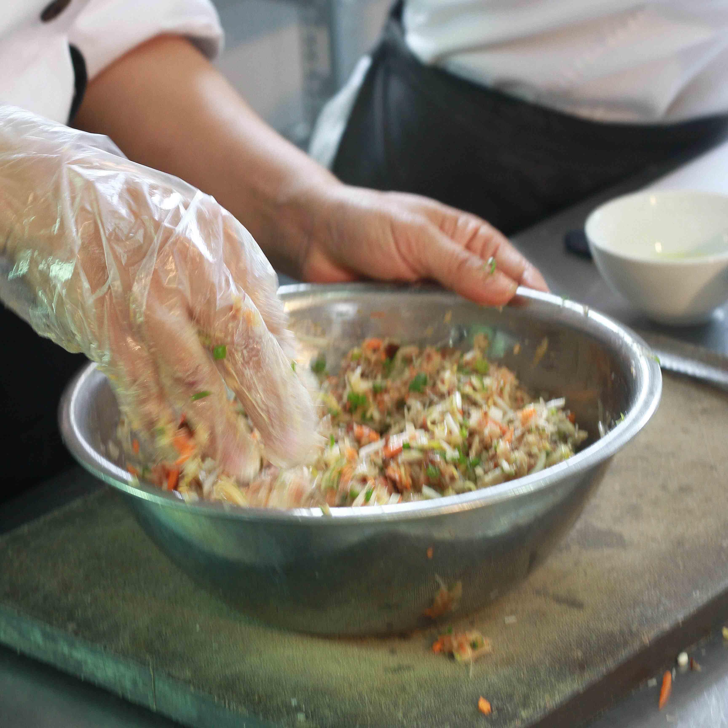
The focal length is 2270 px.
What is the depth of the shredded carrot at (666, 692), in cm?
129.2
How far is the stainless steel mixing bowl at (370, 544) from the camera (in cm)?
127.6
